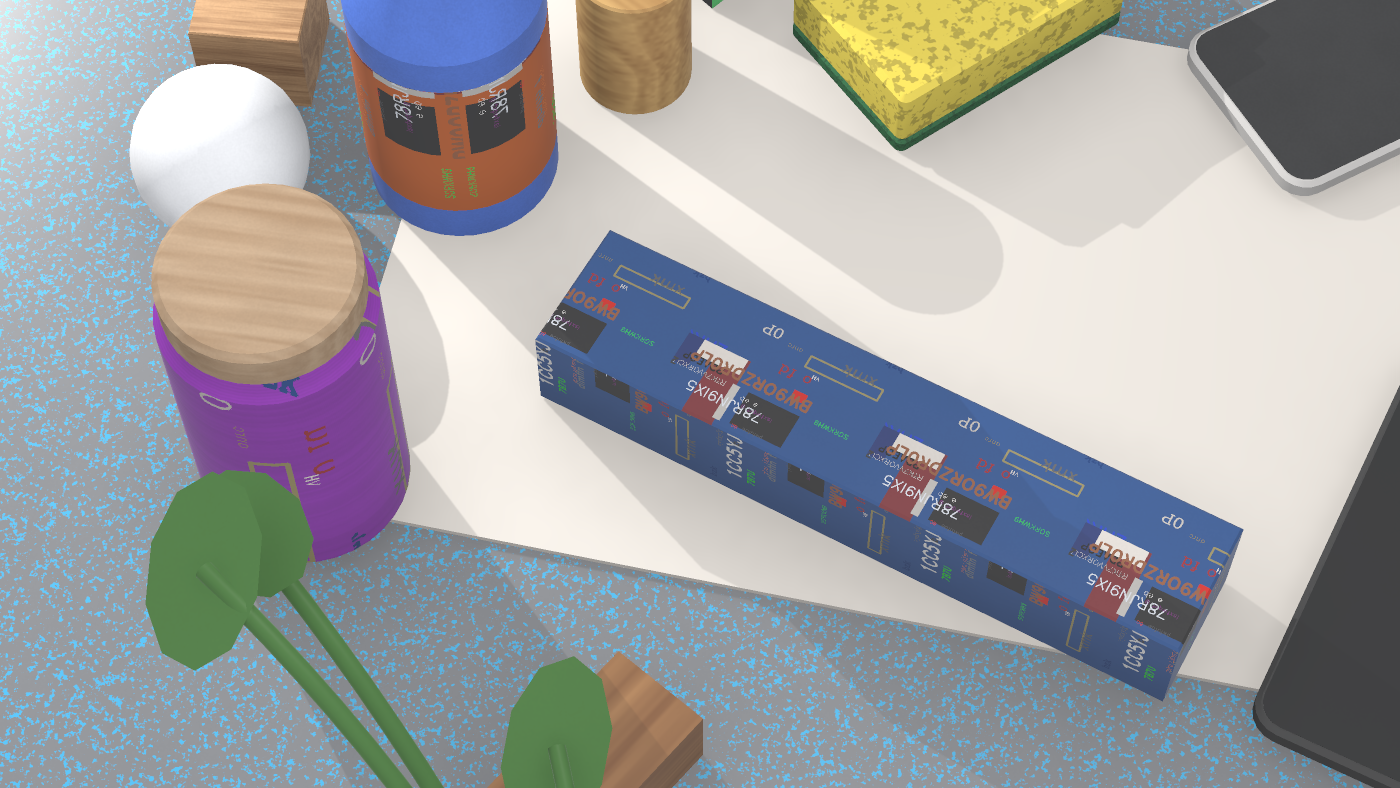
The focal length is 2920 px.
Q: What is the distance between the jar at pixel (284, 356) and the box at pixel (887, 463), measured point to point?
A: 188 mm
Q: What is the distance between the block at pixel (264, 40) and the ball at pixel (215, 138), measured point to point?
A: 55 mm
Q: What is the distance between the point at (643, 202) and the point at (799, 277), measured point to point?
A: 58 mm
Q: What is the distance between the point at (317, 29) and the point at (1085, 538), measured point to point?
A: 314 mm
Q: What is the distance between the point at (387, 242) and the point at (316, 188), measured point to point?
A: 32 mm
Q: what depth is the jar at pixel (284, 356) at
A: 785 mm
Q: Give me the depth of the box at pixel (887, 463).
A: 865 mm
Q: The block at pixel (264, 40): less than 2000 mm from camera?
A: yes
